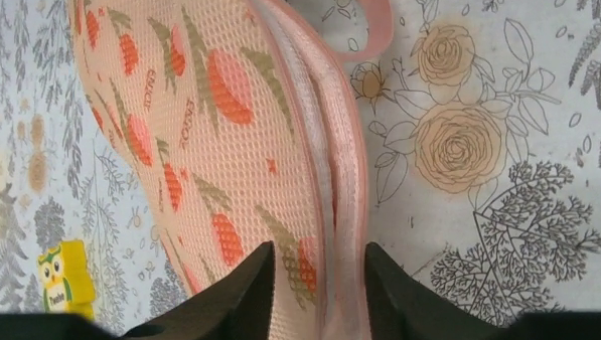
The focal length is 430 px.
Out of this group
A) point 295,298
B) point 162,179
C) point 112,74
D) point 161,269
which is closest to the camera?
point 295,298

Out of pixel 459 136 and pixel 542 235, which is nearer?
pixel 542 235

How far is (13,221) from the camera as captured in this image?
0.47 metres

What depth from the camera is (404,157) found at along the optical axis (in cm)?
20.0

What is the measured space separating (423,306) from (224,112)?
0.11 m

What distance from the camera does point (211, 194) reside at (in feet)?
0.58

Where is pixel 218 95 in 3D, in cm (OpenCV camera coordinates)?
(-3.0, -2.8, 16.5)

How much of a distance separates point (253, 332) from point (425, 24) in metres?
0.16

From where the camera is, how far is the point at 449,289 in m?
0.18

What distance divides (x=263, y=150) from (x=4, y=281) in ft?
1.53

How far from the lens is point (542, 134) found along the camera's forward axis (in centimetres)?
16.4

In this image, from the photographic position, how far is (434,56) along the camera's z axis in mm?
193

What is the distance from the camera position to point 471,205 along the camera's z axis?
0.18 m

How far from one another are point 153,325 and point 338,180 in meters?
0.08

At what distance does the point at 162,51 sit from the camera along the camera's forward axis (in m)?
0.20

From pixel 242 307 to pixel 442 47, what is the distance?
15.0 cm

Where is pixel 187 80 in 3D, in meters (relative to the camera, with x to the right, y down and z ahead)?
(-0.045, -0.036, 0.180)

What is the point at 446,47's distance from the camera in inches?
7.47

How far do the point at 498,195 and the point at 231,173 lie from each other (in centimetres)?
10.8

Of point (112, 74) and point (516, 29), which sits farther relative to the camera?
point (112, 74)

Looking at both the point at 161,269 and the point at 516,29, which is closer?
the point at 516,29

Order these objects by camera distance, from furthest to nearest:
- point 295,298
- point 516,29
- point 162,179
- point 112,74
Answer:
point 112,74 > point 162,179 > point 516,29 > point 295,298

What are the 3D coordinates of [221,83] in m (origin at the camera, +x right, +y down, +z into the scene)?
(-0.029, -0.031, 0.163)
